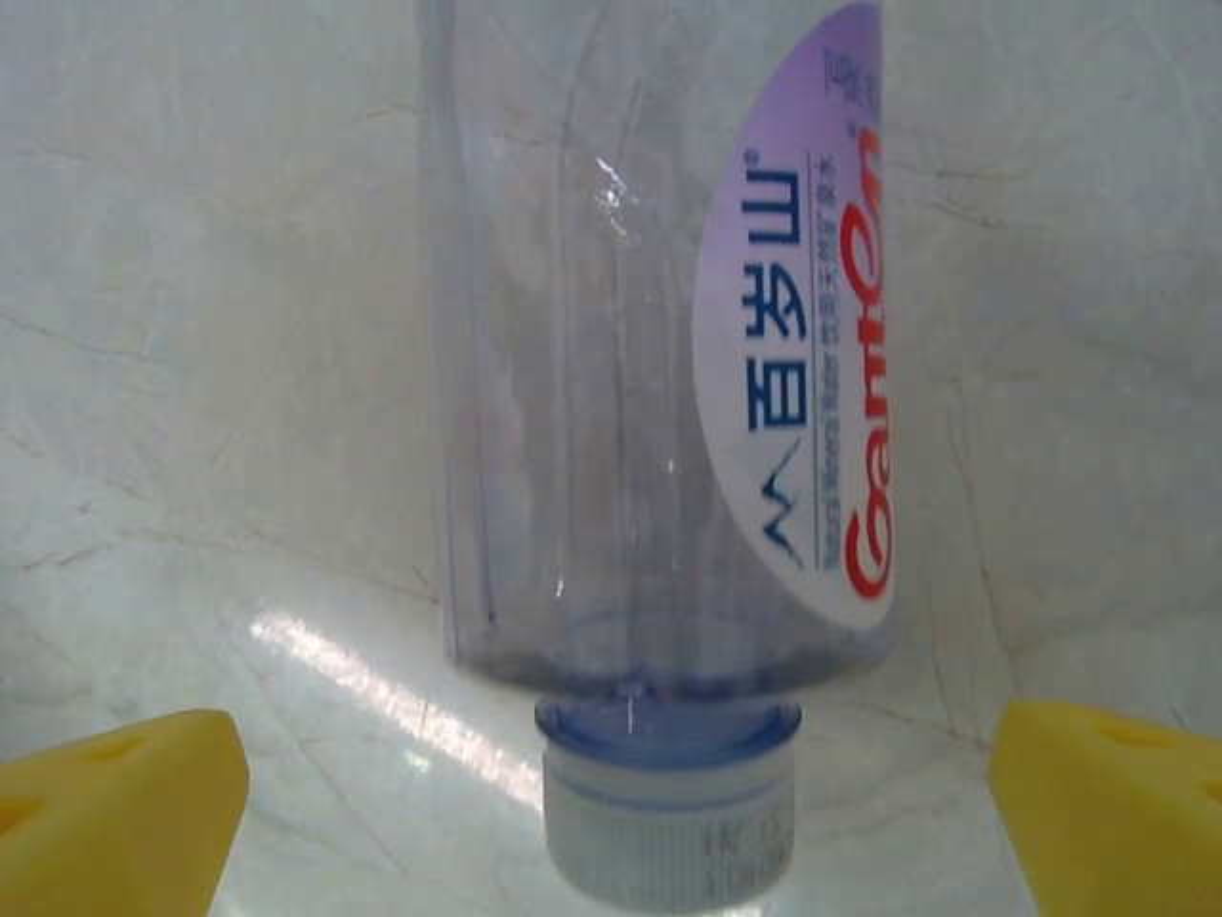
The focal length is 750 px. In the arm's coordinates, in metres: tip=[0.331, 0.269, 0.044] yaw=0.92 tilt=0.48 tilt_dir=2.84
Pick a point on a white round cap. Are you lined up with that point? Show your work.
White round cap: pixel (690, 839)
Where the gripper would land: (614, 744)
Offset right in the image ≈ 0.010 m
Offset up in the image ≈ -0.005 m
Image right, in the arm's axes = (cos(yaw), sin(yaw)) = (cos(0.92), sin(0.92)) = (0.606, 0.796)
Image up, in the arm's axes = (-sin(yaw), cos(yaw)) = (-0.796, 0.606)
Move = offset right · image right + offset up · image up = 0.010 · (0.606, 0.796) + (-0.005) · (-0.796, 0.606) = (0.010, 0.005) m
Target = tip + move = (0.331, 0.269) + (0.010, 0.005) = (0.341, 0.274) m
Distance to move = √(0.010² + 0.005²) = 0.011 m
Lined up (within 0.02 m)? 0.011 < 0.02, so yes
